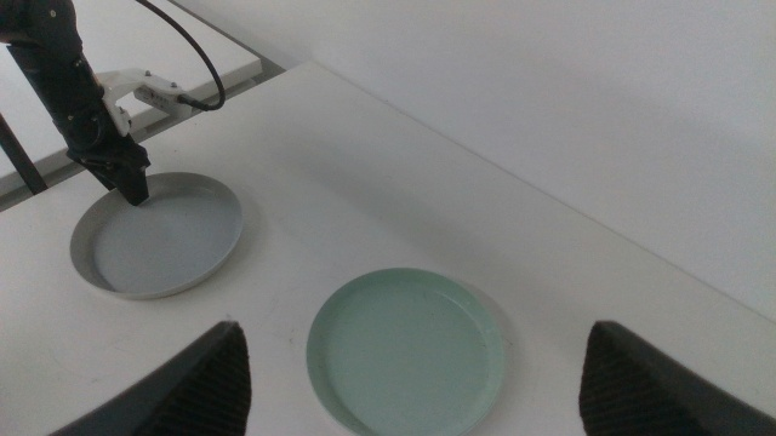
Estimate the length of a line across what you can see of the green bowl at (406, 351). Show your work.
Physical size: about 18.9 cm
Edges: (307, 351), (505, 351)
Apparent size = 505 - 307 = 198 px
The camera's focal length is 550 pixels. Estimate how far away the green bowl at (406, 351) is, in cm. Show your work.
Distance = focal length * physical size / apparent size = 550 * 18.9 / 198 = 52.5 cm
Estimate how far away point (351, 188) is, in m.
0.696
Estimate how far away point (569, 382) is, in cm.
52.0
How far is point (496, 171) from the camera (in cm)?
72.5
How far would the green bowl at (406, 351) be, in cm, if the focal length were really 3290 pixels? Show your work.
Distance = focal length * physical size / apparent size = 3290 * 18.9 / 198 = 314.0 cm
